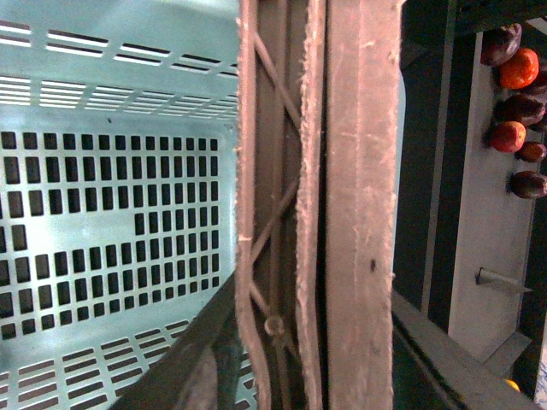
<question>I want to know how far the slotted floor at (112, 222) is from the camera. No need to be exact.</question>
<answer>310 mm</answer>
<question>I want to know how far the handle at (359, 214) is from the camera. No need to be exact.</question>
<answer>74 mm</answer>
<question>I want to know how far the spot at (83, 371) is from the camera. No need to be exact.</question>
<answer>285 mm</answer>
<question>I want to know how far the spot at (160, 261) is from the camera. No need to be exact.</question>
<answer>342 mm</answer>
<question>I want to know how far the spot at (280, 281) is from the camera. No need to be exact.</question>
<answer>81 mm</answer>
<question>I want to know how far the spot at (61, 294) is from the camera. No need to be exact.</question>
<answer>293 mm</answer>
